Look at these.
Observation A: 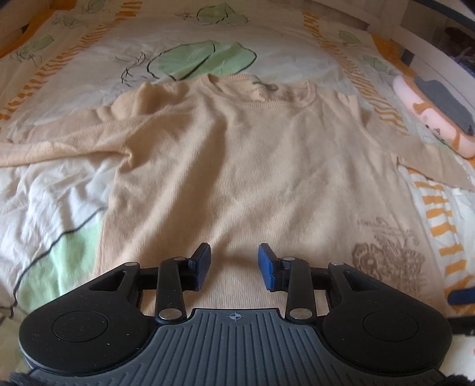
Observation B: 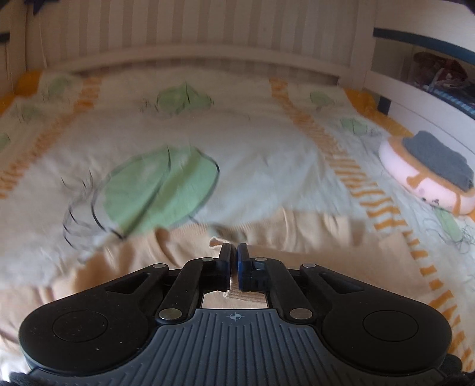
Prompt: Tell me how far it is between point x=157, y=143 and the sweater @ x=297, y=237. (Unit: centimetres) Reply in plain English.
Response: Around 39.3 cm, point to point.

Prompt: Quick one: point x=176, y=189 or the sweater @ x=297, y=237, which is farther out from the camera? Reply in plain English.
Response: Point x=176, y=189 is the more distant one.

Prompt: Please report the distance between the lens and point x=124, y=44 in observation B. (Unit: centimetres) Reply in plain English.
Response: That's 76.2 cm.

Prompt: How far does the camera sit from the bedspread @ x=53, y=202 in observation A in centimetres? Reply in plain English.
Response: Close to 16.9 cm.

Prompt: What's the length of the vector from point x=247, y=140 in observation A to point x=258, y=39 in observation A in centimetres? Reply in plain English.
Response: 48.9 cm

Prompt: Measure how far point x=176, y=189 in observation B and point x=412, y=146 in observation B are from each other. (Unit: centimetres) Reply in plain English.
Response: About 59.9 cm.

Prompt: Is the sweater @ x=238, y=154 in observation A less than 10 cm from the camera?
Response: No.

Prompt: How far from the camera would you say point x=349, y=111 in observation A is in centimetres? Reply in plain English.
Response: It's about 31.5 cm away.

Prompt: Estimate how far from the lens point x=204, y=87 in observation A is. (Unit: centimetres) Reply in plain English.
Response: That's 30.6 cm.

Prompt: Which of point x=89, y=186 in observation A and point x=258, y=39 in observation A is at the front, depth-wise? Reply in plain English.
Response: That's point x=89, y=186 in observation A.

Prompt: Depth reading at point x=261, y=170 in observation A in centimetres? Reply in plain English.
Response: Estimated at 22.2 cm.

